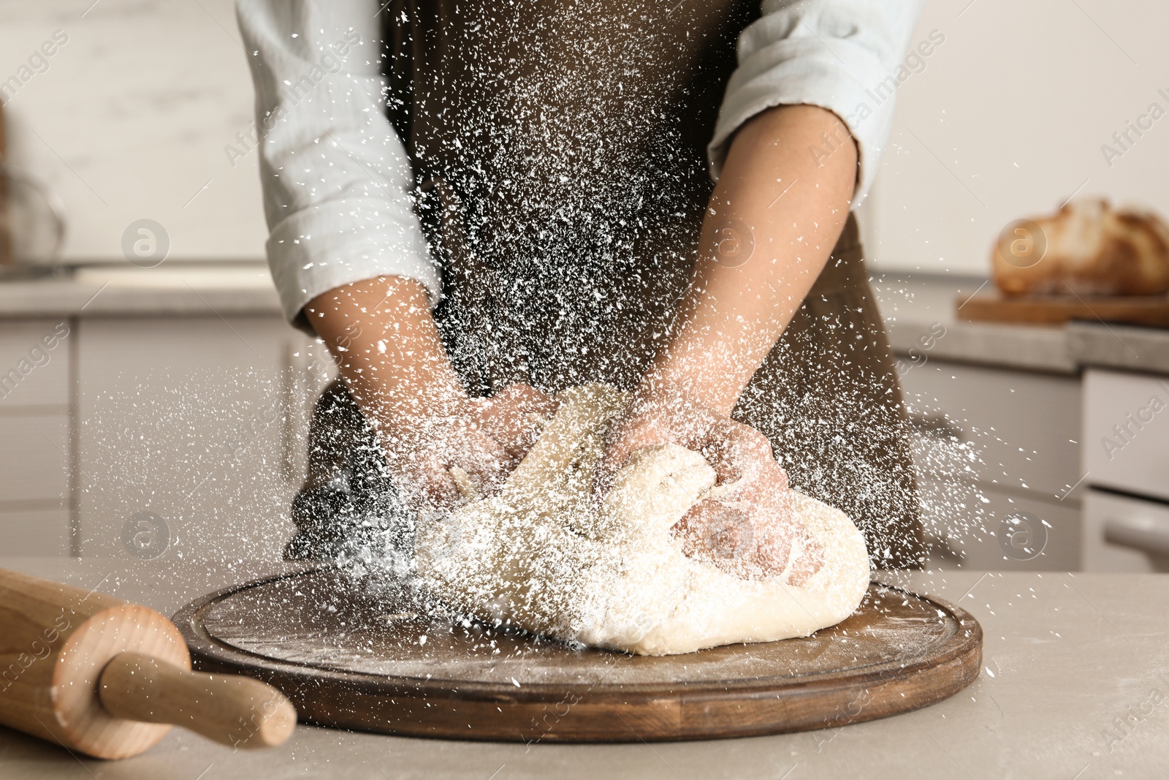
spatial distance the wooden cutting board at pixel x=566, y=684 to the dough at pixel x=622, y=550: 11.6 centimeters
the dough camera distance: 81.9 centimeters
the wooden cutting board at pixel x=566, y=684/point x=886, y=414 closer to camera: the wooden cutting board at pixel x=566, y=684
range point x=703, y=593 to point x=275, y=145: 46.3 centimeters
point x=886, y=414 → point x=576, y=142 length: 29.0 centimeters
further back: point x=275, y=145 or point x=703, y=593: point x=275, y=145
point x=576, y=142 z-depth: 108.9 centimeters
